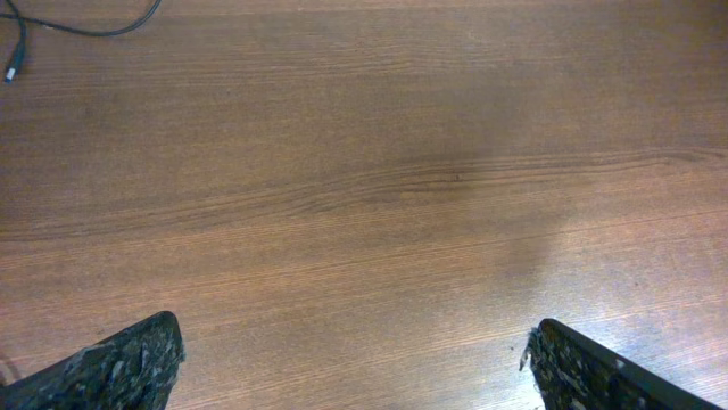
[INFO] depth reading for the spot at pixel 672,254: 46.6 centimetres
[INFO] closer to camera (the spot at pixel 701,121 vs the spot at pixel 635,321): the spot at pixel 635,321
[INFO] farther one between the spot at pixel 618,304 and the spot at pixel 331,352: the spot at pixel 618,304
